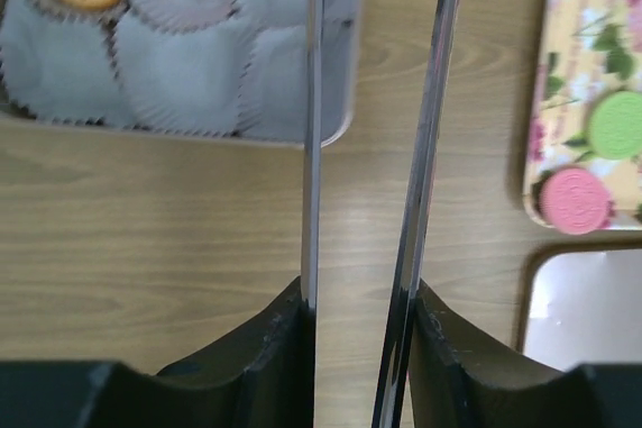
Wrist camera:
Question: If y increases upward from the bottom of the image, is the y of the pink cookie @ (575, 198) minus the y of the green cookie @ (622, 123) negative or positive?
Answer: Negative.

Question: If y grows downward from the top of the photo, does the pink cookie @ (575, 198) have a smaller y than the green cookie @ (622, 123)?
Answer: No.

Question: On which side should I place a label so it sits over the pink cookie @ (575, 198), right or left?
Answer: Right.

